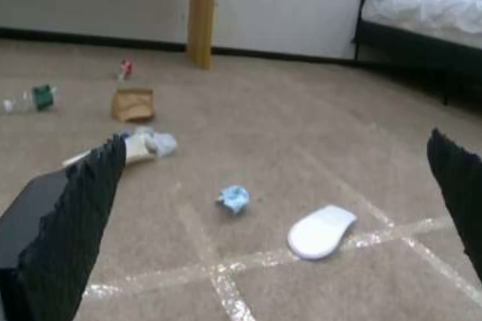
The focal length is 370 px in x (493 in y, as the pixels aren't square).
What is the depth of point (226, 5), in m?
2.71
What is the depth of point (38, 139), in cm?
112.6
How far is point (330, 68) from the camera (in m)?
3.03
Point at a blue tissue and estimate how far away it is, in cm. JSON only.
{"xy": [232, 197], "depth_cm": 94.9}
